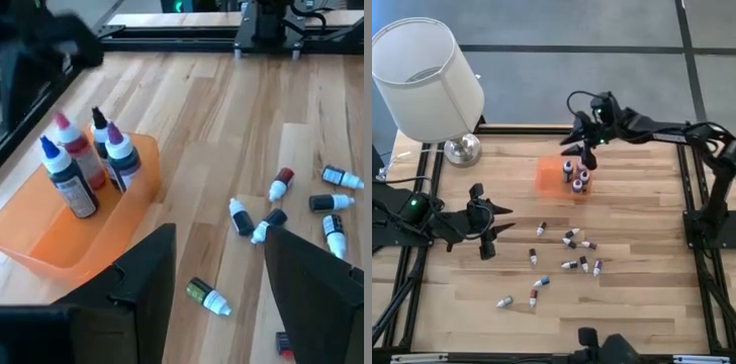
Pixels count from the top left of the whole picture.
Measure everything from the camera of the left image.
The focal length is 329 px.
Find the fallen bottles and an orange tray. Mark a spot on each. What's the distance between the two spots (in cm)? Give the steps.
Fallen bottles: pixel (331, 203), depth ≈ 36.9 cm
Orange tray: pixel (33, 238), depth ≈ 39.4 cm
Difference across the image ≈ 35.1 cm
Depth difference = 39.4 − 36.9 = 2.5 cm
Total distance = √(difference across the image² + depth difference²) = √(35.1² + 2.5²) = 35.2 cm
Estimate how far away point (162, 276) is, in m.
0.077
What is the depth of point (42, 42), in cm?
29.0
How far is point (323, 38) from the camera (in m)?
0.591
